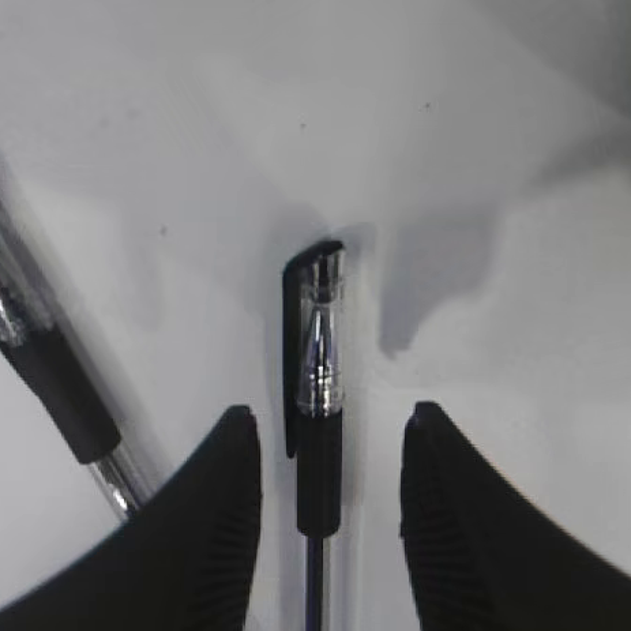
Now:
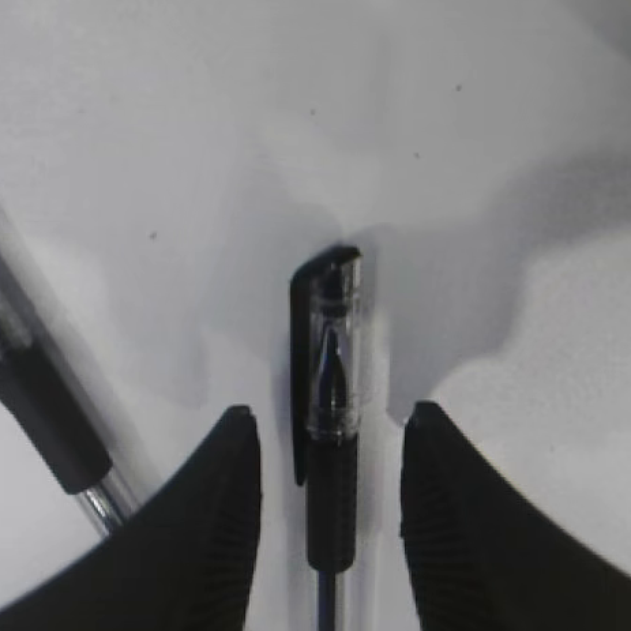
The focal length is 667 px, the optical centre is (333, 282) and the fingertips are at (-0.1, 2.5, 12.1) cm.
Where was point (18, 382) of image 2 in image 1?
[39, 360]
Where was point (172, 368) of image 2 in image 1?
[176, 348]
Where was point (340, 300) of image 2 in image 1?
[326, 287]
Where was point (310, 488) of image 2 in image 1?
[299, 460]
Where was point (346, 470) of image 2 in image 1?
[333, 442]
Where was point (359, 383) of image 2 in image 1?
[344, 360]
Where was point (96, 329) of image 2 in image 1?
[109, 311]
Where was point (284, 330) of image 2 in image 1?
[276, 315]
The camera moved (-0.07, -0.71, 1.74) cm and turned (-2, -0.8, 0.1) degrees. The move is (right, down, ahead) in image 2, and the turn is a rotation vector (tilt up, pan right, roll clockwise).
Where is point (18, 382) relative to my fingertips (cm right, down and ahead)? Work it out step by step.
Match in image 1: (39, 360)
Lens distortion: small
Without the rotation = (39, 360) rotated by (2, 0.8, -0.1) degrees = (51, 337)
Parallax in y = 337 - 382 = -45 px
Pixels from centre = 337 - 282 = 55 px
Depth = (focal length × move down - pixels from centre × move ahead) / parallax = (667 × (-0.71) - 55 × 1.74) / (-45) = (-473.57 - 95.7) / (-45) = -569.27 / (-45) = 12.7 cm
Right of the camera = (x - centre x) × depth / focal length = (18 - 333) × 12.7 / 667 = -6.0 cm
Down from the camera = (y - centre y) × depth / focal length = (382 - 282) × 12.7 / 667 = 1.9 cm
From the fingertips = (right, down, depth) - fingertips = (-6.0, 1.9, 12.7) - (-0.1, 2.5, 12.1) = (-5.9, -0.6, 0.6) cm
Between the fingers? no
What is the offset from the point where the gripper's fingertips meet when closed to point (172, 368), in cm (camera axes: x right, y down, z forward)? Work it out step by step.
Match in image 1: (176, 348)
Lens distortion: small
Without the rotation = (176, 348) rotated by (2, 0.8, -0.1) degrees = (186, 325)
Parallax in y = 325 - 368 = -43 px
Pixels from centre = 325 - 282 = 43 px
Depth = (focal length × move down - pixels from centre × move ahead) / parallax = (667 × (-0.71) - 43 × 1.74) / (-43) = (-473.57 - 74.82) / (-43) = -548.39 / (-43) = 12.8 cm
Right of the camera = (x - centre x) × depth / focal length = (172 - 333) × 12.8 / 667 = -3.1 cm
Down from the camera = (y - centre y) × depth / focal length = (368 - 282) × 12.8 / 667 = 1.7 cm
From the fingertips = (right, down, depth) - fingertips = (-3.1, 1.7, 12.8) - (-0.1, 2.5, 12.1) = (-3.0, -0.8, 0.7) cm
Between the fingers? maybe
